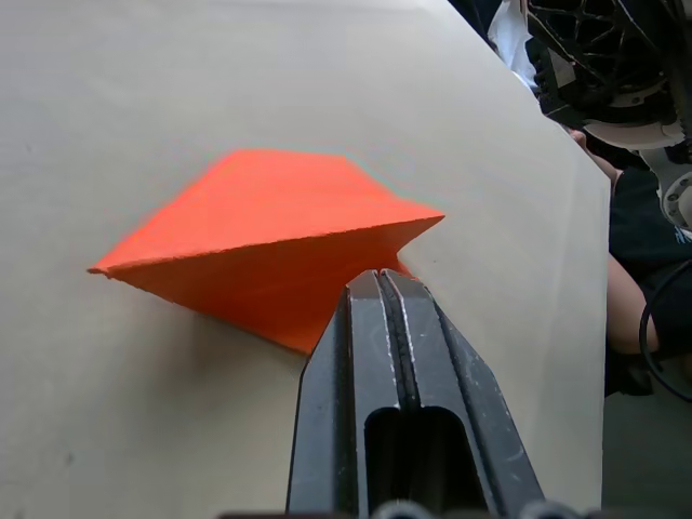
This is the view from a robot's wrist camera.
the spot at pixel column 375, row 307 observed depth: 7.3 centimeters.
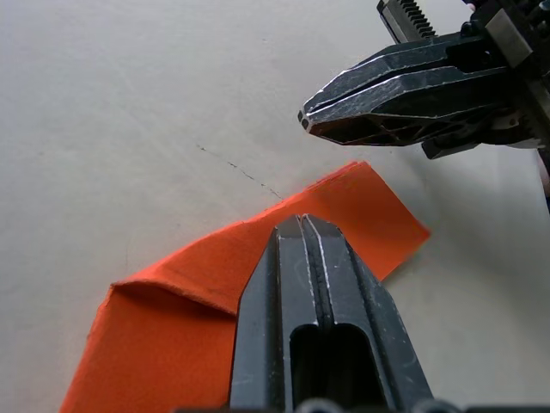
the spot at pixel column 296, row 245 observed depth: 7.8 centimeters.
